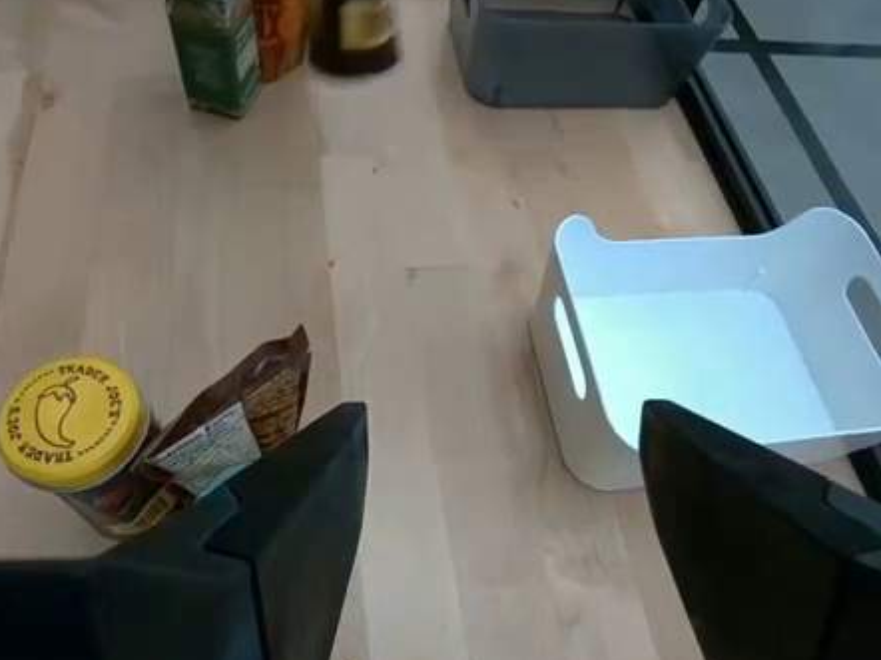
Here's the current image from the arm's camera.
Would shifting the gripper slightly rightward, as seen by the camera, bring it nearer to the yellow-lidded jar?
A) yes
B) no
Answer:
B
To place a caption next to the brown packet located at <240, 419> inside the gap between the brown packet located at <240, 419> and the gripper, should it sit to the right or left of the brown packet located at <240, 419>?
A) left
B) right
Answer:
B
Swiping the yellow-lidded jar toward the gripper: right or left, from the camera's view?
A) left
B) right
Answer:
B
